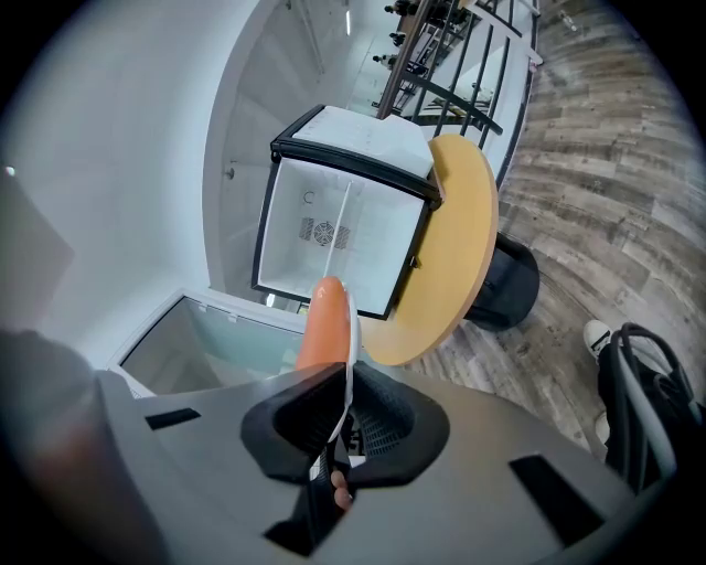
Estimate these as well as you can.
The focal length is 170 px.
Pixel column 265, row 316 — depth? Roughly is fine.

That's 1.40 metres.

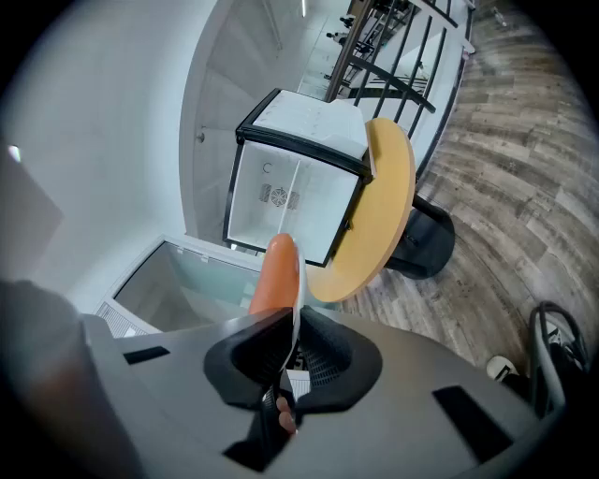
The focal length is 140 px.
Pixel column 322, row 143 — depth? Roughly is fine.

That's 0.40 metres.

